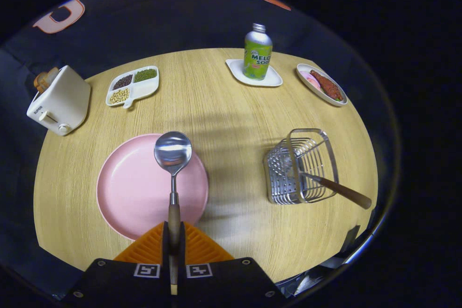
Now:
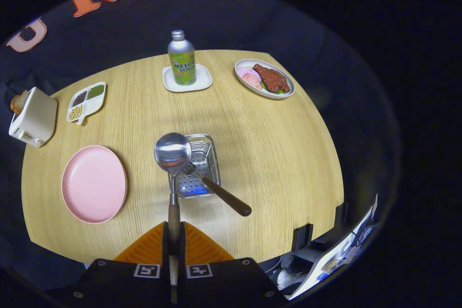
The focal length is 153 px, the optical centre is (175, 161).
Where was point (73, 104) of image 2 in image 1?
[114, 87]
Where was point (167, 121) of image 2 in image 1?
[246, 113]
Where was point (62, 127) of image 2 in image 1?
[98, 113]
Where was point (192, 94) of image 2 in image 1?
[265, 90]
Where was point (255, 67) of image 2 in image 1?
[312, 73]
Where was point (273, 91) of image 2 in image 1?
[333, 98]
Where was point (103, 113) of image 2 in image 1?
[159, 98]
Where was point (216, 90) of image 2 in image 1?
[286, 89]
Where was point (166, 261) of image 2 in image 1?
on the gripper
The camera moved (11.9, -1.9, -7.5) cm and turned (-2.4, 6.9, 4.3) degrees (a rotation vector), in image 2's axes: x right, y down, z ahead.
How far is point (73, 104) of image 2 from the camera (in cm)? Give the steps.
Same point in image 1: (114, 87)
Lens distortion: too large to triangulate
Estimated depth ≈ 42.7 cm
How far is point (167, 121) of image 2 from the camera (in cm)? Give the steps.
Same point in image 1: (246, 113)
Lens distortion: too large to triangulate
Estimated depth ≈ 35.3 cm
